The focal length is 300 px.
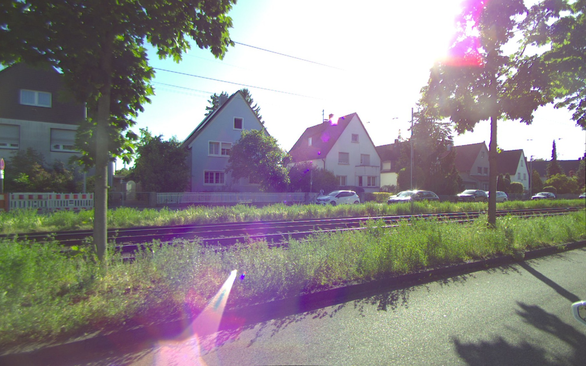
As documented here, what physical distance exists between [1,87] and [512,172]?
7573cm

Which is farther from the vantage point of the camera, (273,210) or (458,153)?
(458,153)

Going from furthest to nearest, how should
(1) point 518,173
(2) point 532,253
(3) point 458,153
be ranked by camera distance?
(1) point 518,173
(3) point 458,153
(2) point 532,253

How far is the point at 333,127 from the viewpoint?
40.1 meters

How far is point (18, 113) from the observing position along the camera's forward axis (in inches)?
883

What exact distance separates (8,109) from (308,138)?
3100cm

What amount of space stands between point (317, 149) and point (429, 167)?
15021 mm

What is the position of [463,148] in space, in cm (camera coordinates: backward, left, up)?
(-5544, -3107, 648)

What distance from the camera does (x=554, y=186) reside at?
63983 mm

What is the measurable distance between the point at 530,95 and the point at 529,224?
154 inches

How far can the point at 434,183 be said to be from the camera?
37.9 metres

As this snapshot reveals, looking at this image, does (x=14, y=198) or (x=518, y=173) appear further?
(x=518, y=173)

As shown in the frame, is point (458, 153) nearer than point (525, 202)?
No

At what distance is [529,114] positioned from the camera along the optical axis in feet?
25.4

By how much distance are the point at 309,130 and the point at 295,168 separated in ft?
60.6

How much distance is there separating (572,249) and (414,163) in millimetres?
30275

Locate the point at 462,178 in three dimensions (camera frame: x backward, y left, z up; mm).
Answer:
(-52835, -29430, 1180)

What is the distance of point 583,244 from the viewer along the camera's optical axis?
8.08 m

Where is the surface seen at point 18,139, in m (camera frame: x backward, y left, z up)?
(-22.43, 20.68, 3.26)

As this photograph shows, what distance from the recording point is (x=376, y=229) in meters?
7.28

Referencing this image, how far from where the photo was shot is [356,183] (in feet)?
127

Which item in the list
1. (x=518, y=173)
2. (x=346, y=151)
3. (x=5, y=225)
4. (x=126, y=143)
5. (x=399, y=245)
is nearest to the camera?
(x=126, y=143)

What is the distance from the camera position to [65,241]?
796 centimetres
